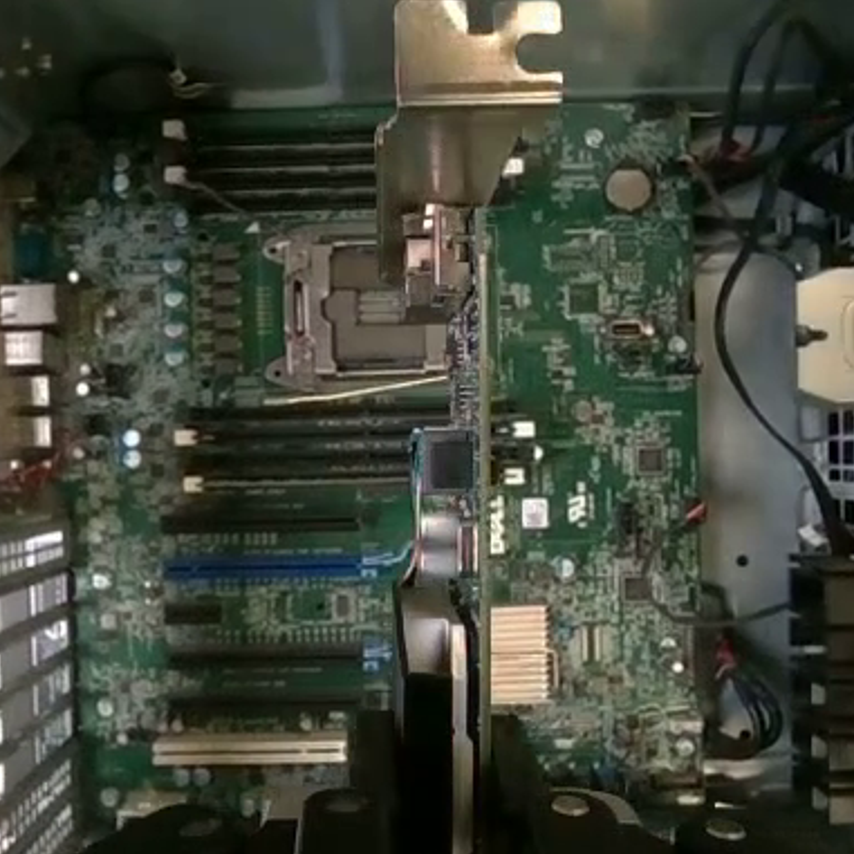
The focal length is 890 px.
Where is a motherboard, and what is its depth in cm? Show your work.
Pixel: (247, 386)
Edge pixels: (59, 472), (695, 441)
Apparent span = √((695 − 59)² + (472 − 441)²) = 637 px
Actual span ≈ 28.8 cm
Depth = focal length × actual span / apparent span = 890 × 28.8 / 637 = 40.2 cm
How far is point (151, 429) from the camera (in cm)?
40.0
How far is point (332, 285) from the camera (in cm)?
39.7
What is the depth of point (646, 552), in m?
0.401
